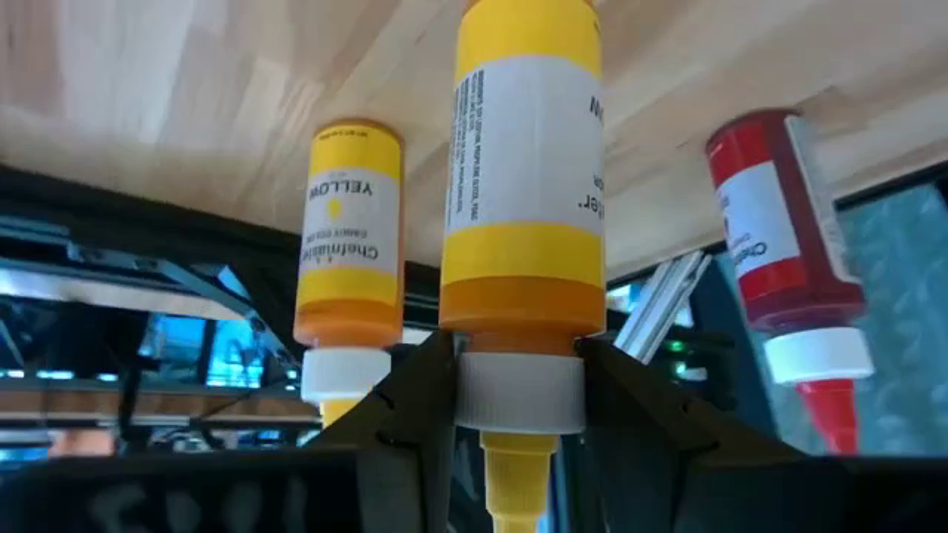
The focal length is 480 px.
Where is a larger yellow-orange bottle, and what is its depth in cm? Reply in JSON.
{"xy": [347, 324], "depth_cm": 14.5}
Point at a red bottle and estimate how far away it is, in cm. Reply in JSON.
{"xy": [802, 290], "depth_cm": 15.0}
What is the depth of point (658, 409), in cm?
7.2
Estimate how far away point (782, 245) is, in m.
0.16
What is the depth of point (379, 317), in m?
0.15
